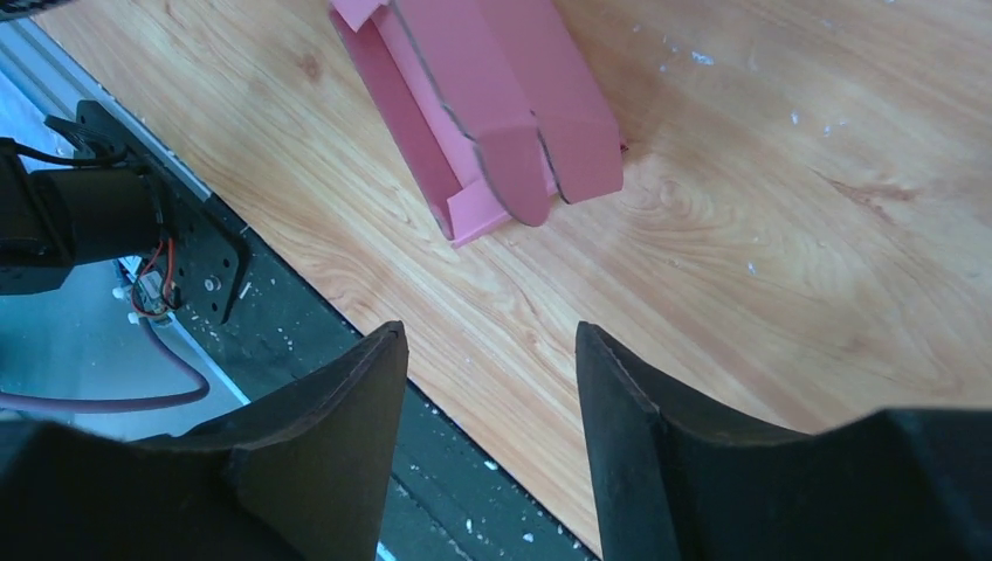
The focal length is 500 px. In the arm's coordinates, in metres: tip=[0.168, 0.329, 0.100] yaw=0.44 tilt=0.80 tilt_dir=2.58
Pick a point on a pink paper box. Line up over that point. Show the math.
Pink paper box: at (483, 90)
Where the gripper would land: (575, 278)
Gap right in the picture ≈ 0.020 m (as if seen from straight overhead; perspective puts the point's pixel left of the landing spot)
Gap up in the picture ≈ 0.066 m
Picture right, in the arm's axes = (cos(yaw), sin(yaw)) = (cos(0.44), sin(0.44)) = (0.905, 0.426)
Picture up, in the arm's axes = (-sin(yaw), cos(yaw)) = (-0.426, 0.905)
Move = gap right * picture right + gap up * picture up = 0.020 * (0.905, 0.426) + 0.066 * (-0.426, 0.905) = (-0.010, 0.068) m
Goal = tip + move = (0.168, 0.329) + (-0.010, 0.068) = (0.158, 0.397) m
Length of the move = sqrt((-0.010)^2 + 0.068^2) = 0.069 m
Already lined up (within 0.02 m)? 0.069 >= 0.02, so no
